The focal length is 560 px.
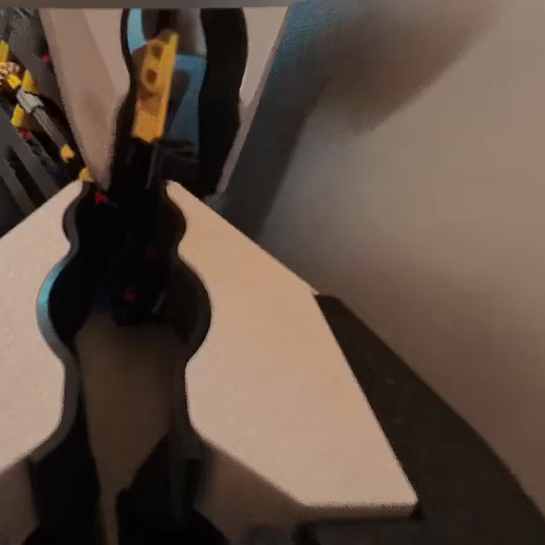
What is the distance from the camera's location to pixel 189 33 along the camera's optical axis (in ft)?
0.530

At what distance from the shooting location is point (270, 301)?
0.319 ft

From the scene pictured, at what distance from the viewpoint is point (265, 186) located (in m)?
0.190

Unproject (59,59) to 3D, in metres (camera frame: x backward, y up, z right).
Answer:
(-0.118, 0.049, -0.049)

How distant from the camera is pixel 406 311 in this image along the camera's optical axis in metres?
0.156

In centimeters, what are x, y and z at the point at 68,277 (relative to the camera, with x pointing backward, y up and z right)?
(-9.6, -0.1, -3.8)

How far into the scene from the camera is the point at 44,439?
0.218 feet

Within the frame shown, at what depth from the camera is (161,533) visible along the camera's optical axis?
168 millimetres

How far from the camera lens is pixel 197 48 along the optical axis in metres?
0.160

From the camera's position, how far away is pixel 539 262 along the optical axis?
0.146m

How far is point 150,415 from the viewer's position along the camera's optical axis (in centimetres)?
18.3
